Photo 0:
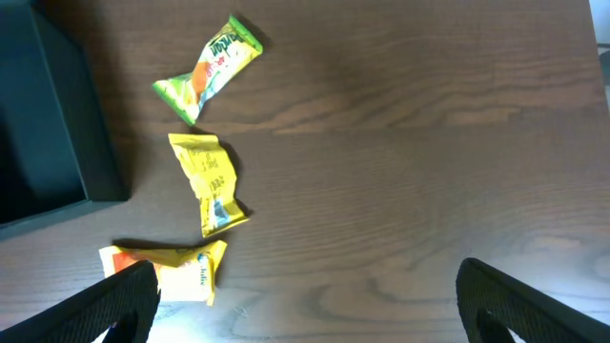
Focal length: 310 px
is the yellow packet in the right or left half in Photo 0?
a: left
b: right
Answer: a
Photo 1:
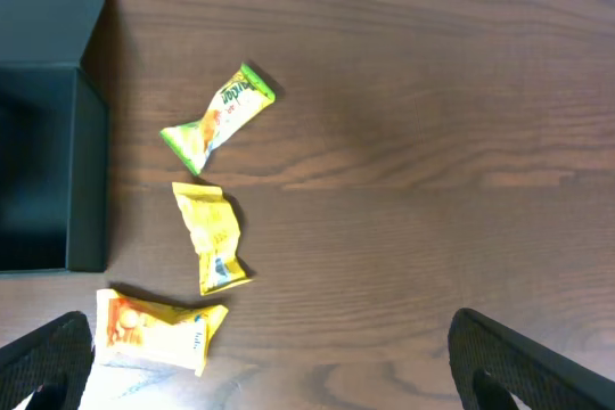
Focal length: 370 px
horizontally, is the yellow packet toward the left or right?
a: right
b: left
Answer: b
